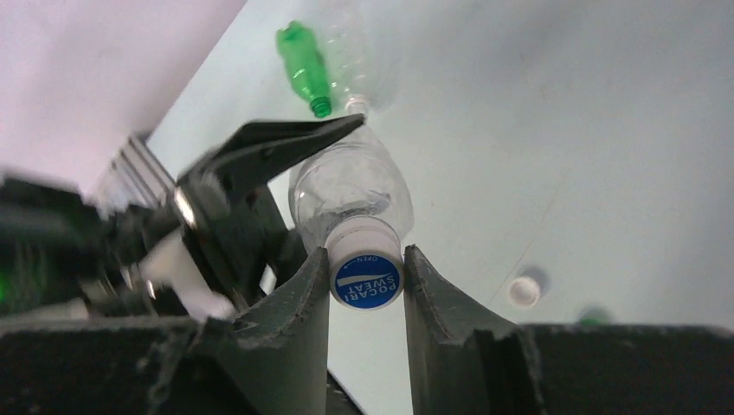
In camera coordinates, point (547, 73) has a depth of 17 in.
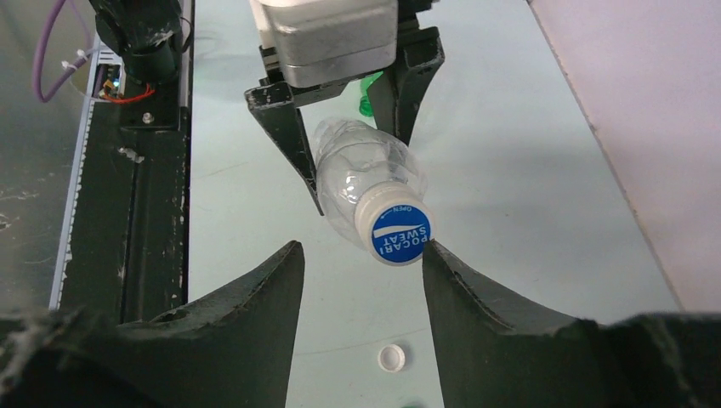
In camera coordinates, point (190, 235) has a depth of 18 in.
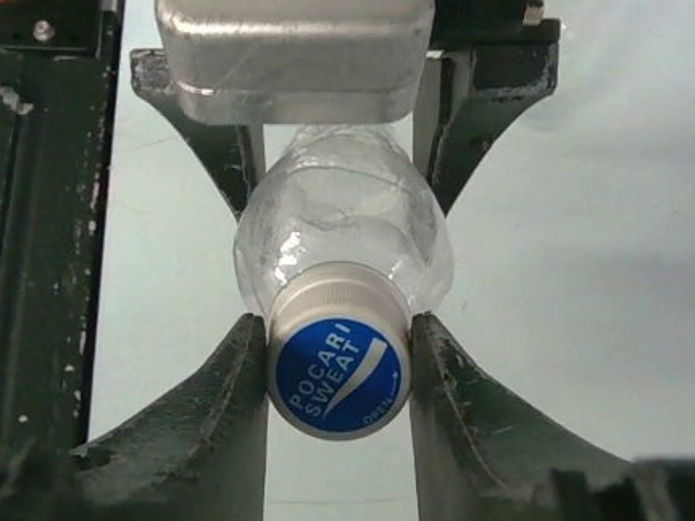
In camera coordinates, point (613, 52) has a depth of 22 in.
